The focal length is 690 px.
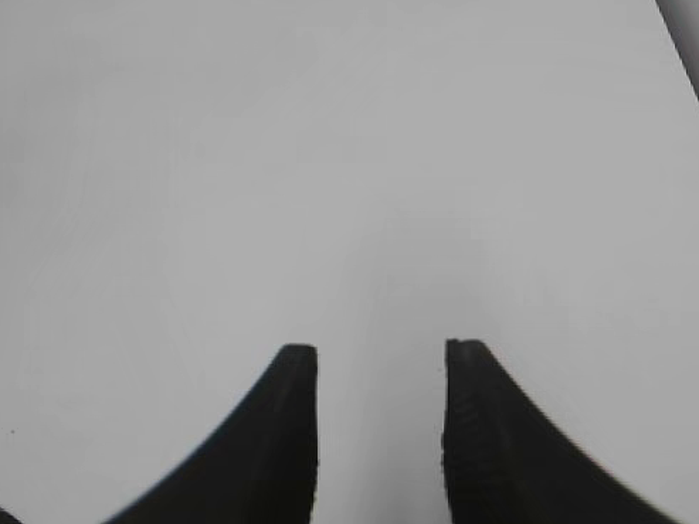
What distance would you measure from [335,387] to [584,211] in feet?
0.661

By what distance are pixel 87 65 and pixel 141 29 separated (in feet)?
0.176

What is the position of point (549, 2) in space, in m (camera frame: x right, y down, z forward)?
(0.167, -0.218, 0.572)

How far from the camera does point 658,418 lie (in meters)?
0.365

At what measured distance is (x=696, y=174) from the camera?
46.4 cm

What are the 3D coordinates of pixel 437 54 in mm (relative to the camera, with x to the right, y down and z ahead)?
(68, -161, 533)

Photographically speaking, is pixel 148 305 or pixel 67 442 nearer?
pixel 67 442

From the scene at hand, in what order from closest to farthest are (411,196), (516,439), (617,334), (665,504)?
(516,439)
(665,504)
(617,334)
(411,196)

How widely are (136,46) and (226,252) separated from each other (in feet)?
0.679

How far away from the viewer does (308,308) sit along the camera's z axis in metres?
0.404

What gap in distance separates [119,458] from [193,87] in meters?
0.270

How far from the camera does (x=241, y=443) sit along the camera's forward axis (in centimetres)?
8.7

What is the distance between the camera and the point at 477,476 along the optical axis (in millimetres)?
93

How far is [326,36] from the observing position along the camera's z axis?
1.781ft

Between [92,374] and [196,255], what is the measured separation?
0.089m

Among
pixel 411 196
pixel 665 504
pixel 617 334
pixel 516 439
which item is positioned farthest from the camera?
pixel 411 196

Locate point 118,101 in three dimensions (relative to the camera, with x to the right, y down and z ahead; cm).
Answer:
(-16.1, -11.3, 49.9)

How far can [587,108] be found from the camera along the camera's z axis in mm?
500

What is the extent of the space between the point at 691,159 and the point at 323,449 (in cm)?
32.2

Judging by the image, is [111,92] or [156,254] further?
[111,92]

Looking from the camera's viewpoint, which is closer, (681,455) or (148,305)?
(681,455)

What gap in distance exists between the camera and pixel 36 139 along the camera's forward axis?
0.478m

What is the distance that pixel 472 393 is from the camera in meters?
0.097
